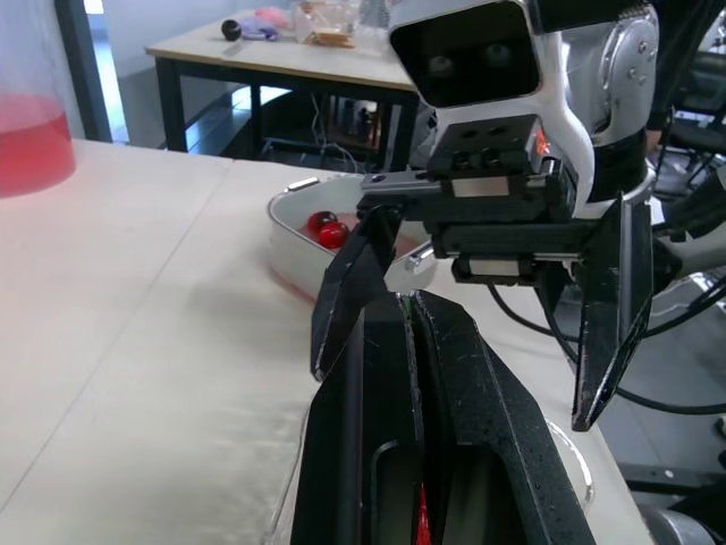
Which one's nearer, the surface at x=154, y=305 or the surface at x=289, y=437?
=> I'd say the surface at x=289, y=437.
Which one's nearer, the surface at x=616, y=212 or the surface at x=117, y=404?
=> I'd say the surface at x=616, y=212.
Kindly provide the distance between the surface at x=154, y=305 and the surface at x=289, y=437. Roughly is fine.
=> About 18 cm.
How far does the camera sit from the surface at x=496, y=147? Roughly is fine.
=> That's 14 cm.
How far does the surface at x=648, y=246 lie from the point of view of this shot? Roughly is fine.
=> Roughly 13 cm from the viewpoint.
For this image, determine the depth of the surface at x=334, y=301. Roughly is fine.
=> Around 13 cm.
